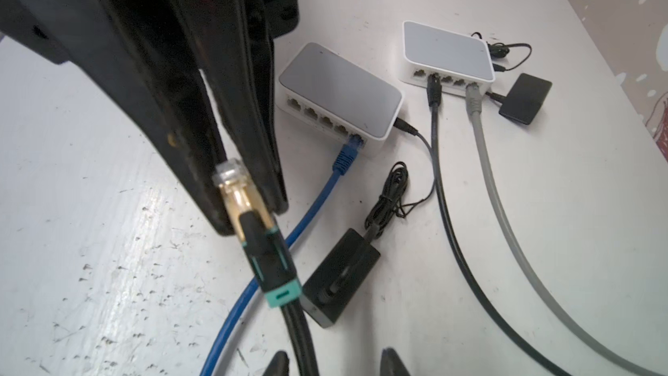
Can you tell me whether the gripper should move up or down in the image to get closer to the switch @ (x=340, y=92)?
up
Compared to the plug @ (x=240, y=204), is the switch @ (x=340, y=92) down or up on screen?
up
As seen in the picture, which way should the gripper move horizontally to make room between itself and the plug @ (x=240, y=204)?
right
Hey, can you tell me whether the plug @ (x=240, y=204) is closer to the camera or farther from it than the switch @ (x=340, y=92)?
closer
